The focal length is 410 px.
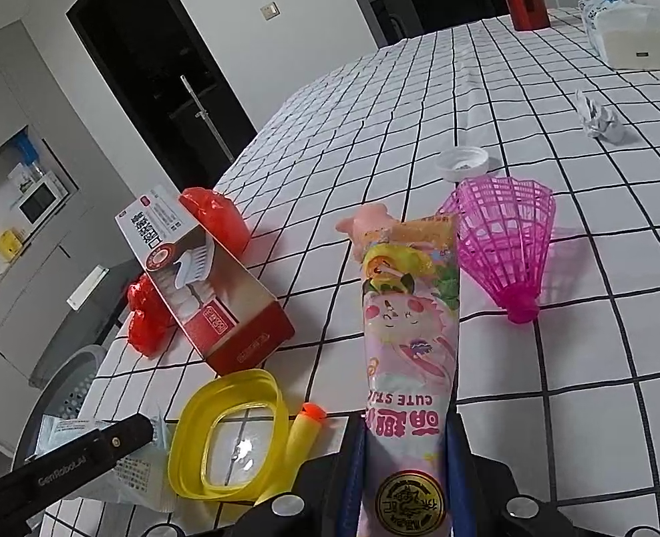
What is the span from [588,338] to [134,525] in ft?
0.87

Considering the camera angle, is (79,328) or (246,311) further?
(79,328)

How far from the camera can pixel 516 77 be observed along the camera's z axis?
1.378 ft

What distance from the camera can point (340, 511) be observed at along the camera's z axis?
0.07 meters

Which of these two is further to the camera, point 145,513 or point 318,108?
point 318,108

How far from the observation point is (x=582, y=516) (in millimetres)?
98

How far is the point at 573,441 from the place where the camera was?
120 mm

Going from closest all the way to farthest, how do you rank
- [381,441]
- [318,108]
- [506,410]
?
[381,441], [506,410], [318,108]

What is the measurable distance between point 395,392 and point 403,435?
1.3cm

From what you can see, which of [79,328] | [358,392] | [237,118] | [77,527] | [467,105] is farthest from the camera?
[237,118]

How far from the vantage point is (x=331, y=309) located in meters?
0.24

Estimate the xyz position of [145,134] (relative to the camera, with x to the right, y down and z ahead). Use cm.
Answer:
(-135.7, -99.9, 267.6)

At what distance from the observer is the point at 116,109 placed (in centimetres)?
254.6

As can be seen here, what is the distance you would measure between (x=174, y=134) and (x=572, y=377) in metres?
3.24

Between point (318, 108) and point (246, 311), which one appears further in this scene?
point (318, 108)

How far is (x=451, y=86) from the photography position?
0.47 meters

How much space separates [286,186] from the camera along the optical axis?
43.8 centimetres

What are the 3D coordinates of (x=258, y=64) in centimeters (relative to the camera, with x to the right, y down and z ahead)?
(-46.0, -120.9, 220.5)

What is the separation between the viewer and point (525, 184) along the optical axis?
187 mm

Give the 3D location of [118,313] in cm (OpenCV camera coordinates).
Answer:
(-80.7, 13.7, 140.4)

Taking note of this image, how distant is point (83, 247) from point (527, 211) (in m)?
3.02

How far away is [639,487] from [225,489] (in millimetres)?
184

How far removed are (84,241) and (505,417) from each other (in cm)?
306.8
